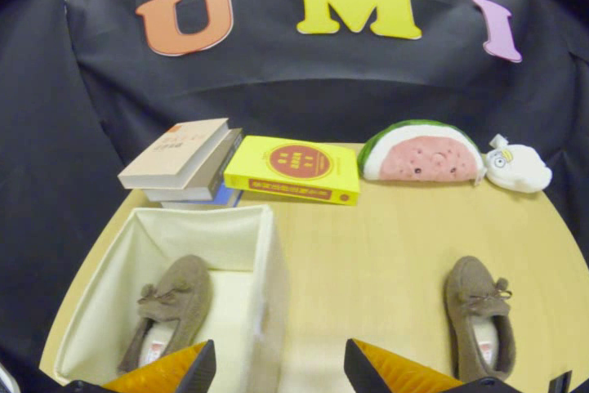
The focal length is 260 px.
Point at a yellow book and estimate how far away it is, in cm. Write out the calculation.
Pixel: (277, 165)
Opposite edges: (231, 159), (357, 177)
Size in pixels = √((357 - 231)² + (177 - 159)²) = 127 px
True size ≈ 26.5 cm
Distance from the camera = focal length × true size / size in pixels = 260 × 26.5 / 127 = 54.3 cm
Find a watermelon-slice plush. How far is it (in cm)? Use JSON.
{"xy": [419, 151], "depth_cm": 48.3}
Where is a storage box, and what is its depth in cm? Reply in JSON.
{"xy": [230, 234], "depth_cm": 31.0}
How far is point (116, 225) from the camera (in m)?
0.491
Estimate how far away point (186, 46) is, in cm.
57.2
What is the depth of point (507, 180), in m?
0.474
